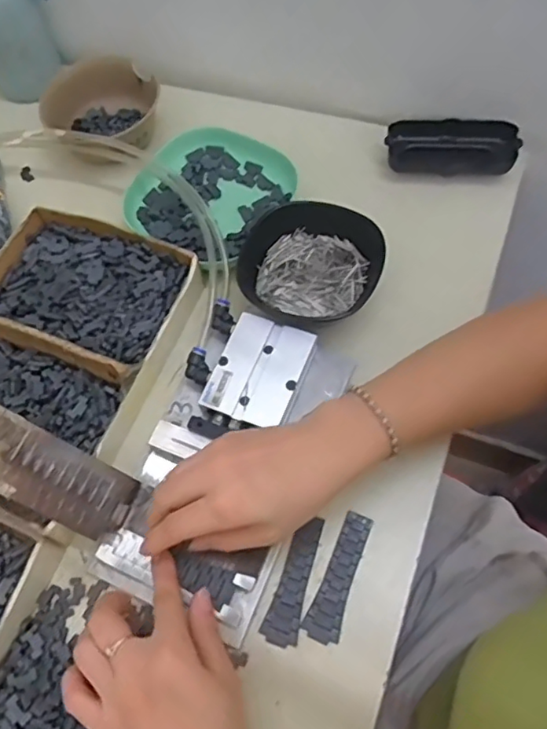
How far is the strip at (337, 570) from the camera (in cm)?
40.0
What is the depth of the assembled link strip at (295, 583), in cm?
40.2
